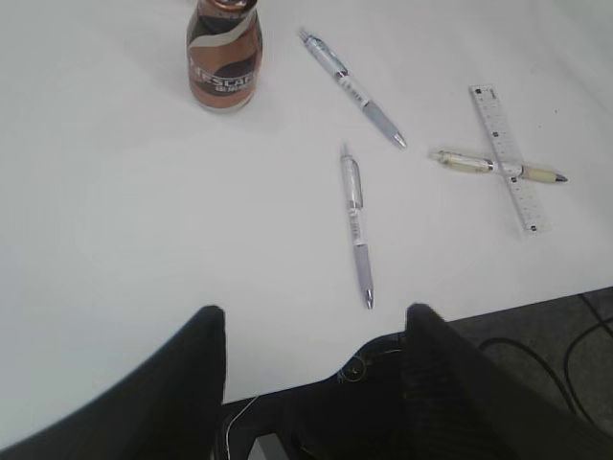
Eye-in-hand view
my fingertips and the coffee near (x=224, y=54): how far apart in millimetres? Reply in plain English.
Roughly 262 millimetres.
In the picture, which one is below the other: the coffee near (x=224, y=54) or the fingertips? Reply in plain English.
The fingertips appear below the coffee near (x=224, y=54) in the picture.
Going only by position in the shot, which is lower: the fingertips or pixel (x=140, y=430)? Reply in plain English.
In the shot, pixel (x=140, y=430) appears lower than the fingertips.
